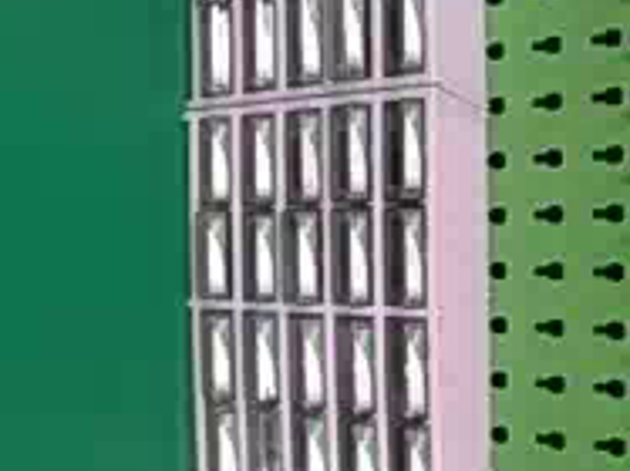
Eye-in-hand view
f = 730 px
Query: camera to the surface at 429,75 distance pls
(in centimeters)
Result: I'd say 53.1 centimeters.
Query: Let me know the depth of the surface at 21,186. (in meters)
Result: Close to 0.494 meters.
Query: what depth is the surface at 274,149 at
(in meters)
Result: The depth is 0.587 meters.
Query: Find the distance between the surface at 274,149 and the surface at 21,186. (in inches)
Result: That's roughly 7.6 inches.
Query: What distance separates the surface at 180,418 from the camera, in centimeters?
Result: Its depth is about 61.7 centimeters.
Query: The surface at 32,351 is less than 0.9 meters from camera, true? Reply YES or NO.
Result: YES.
